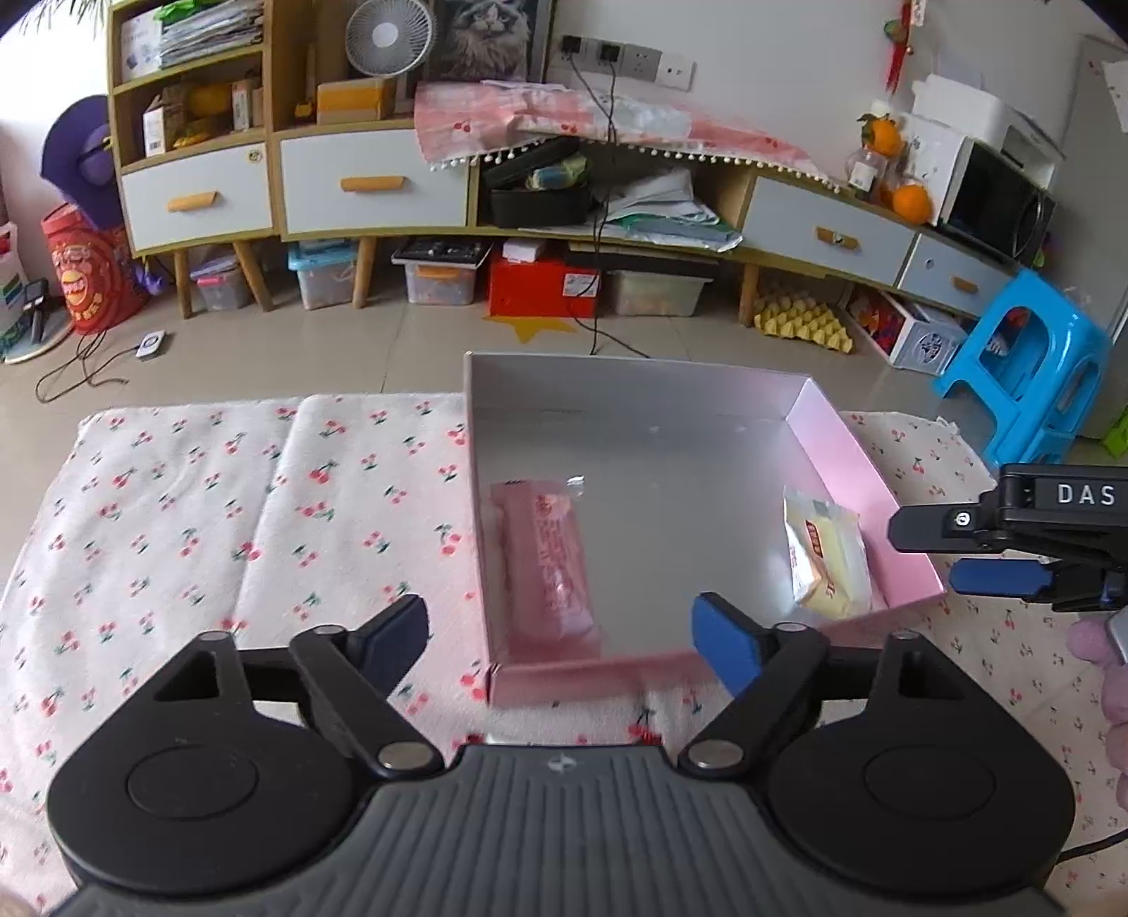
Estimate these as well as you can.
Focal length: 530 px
**how far away is the pink snack packet from the camera in this shot**
Approx. 0.216 meters.

**I'm curious how wide the pink snack packet is.**
Approx. 0.035 meters.

**How far into the scene is the pink box, counting from the camera?**
Approx. 0.338 meters.

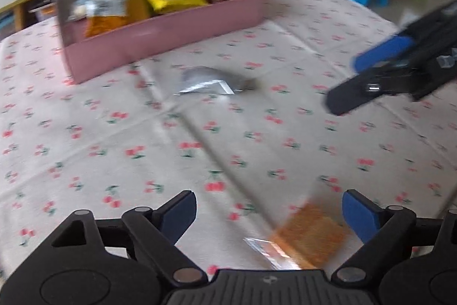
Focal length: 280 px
**how far away is the cherry-print cloth from the camera in this shot**
Approx. 0.196 meters.

**I'm curious how wide the silver packet located at 200,78 is.**
Approx. 0.025 meters.

**How far into the scene is the silver packet located at 200,78, counting from the camera?**
Approx. 0.247 meters.

